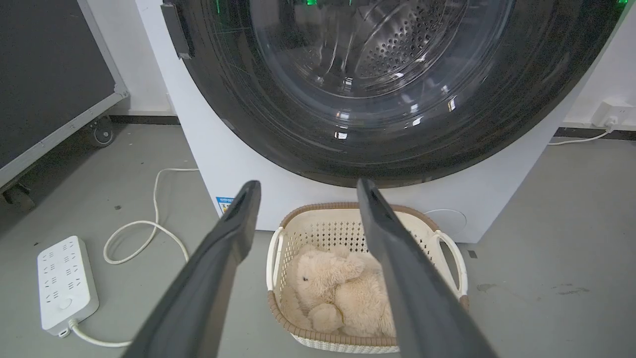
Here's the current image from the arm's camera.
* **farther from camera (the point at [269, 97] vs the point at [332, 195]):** point at [332, 195]
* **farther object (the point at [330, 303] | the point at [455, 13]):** point at [330, 303]
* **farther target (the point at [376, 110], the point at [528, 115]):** point at [376, 110]
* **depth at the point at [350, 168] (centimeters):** 38.5
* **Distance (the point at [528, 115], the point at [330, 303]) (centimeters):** 39.8
